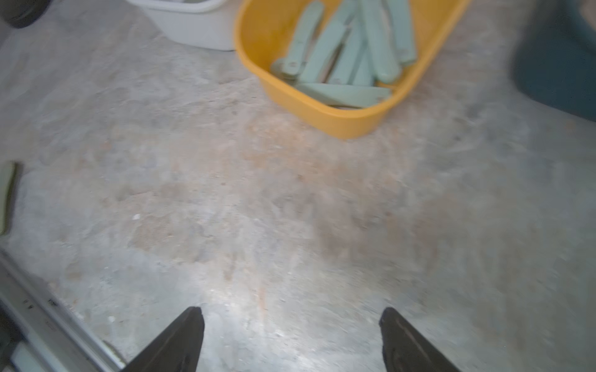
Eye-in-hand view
Is the camera more than 17 in away from the surface at [264, 144]? Reply YES or NO.
NO
Is the separation between the bare desk near [290, 209] and the camera under 4 in? Reply YES or NO.
NO
How far off is the bare desk near [290, 209] from the surface at [264, 144]? Report lengths in inches. A rough figure will do. Digits only.
3
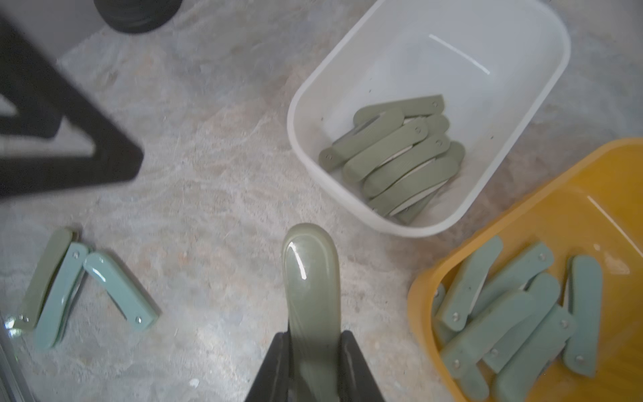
Is the camera more than 8 in away from the olive-green fruit knife near [311, 278]? Reply YES or NO.
NO
Is the separation between the surface at [194, 330] and the camera under 13 in? Reply YES or NO.
YES
How far off is the olive-green fruit knife near [311, 278] from the surface at [373, 298]? Report lengths in inches. A rough figure will do. Digits only.
6
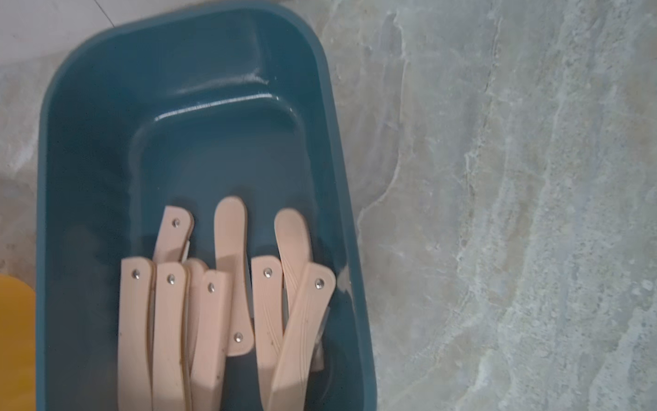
Is the camera more than 3.7 in away from the surface at [167, 201]? Reply YES or NO.
YES
Is the separation between the blue box near [207, 98] and the camera under 20 in? Reply YES or NO.
YES
How far off is the surface at [52, 364] from the blue box near [207, 98]? Report lengths in inches. A rough figure will do. Digits only.
7
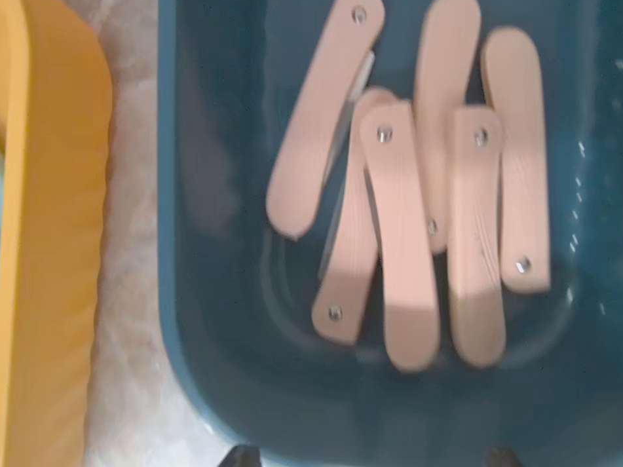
Is the camera more than 20 in away from the blue box near [221, 135]? Reply YES or NO.
NO
Is the separation between the surface at [148, 8] and the camera under 3.8 in? Reply YES or NO.
NO
How far off is the surface at [164, 89] from the blue box near [221, 135]? Report lengths in inches. A rough figure will do. Digits only.
1
